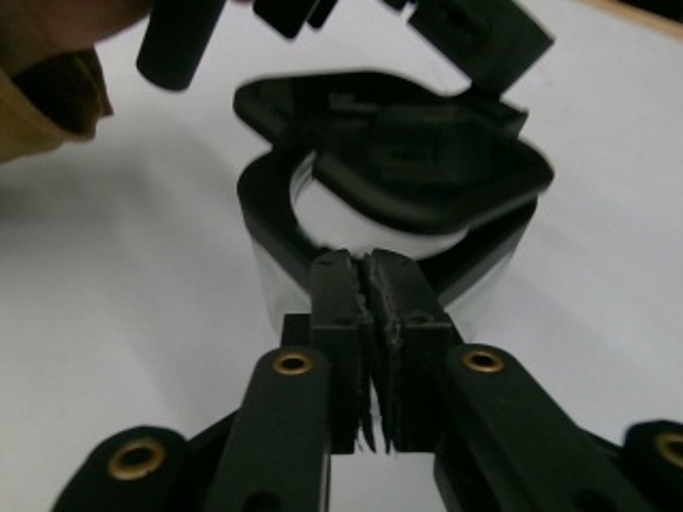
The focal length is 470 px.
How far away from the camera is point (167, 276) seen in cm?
21.2

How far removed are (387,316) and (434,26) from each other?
109 mm

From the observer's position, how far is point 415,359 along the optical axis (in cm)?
7.5

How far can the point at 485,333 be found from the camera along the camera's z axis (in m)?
0.198

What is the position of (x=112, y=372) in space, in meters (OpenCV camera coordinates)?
(-0.093, 0.047, 0.183)

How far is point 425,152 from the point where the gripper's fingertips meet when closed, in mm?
51

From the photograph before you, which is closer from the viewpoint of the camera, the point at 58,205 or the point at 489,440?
the point at 489,440

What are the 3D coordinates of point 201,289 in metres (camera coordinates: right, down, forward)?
(-0.064, 0.015, 0.208)

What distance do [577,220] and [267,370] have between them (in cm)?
21.8

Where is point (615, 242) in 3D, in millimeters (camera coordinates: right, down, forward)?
(133, -7, 231)

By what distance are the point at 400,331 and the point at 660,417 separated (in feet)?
0.538

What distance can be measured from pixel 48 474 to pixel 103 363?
4.3 cm

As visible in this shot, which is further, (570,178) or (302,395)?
(570,178)

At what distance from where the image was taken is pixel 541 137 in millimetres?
278

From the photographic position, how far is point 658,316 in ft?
0.674

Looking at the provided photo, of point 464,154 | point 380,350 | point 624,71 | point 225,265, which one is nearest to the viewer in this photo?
point 380,350

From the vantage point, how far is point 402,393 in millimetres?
75

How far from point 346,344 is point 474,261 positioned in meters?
0.073

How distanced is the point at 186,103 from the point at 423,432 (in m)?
0.274

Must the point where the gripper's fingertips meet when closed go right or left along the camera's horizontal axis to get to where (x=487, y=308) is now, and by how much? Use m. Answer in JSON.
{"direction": "right", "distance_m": 0.060}

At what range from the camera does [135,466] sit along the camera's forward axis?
0.053 m

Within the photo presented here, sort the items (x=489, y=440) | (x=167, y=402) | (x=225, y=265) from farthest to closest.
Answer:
(x=225, y=265) → (x=167, y=402) → (x=489, y=440)

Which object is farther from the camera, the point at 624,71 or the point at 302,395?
the point at 624,71

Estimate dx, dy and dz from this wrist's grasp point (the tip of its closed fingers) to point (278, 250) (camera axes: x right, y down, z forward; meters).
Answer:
(-0.023, -0.008, 0.027)

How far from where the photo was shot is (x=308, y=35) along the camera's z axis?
1.143 ft

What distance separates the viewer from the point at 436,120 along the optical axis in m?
0.146

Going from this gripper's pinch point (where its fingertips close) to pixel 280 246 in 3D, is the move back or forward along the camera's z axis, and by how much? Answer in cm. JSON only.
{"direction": "forward", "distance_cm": 2.5}
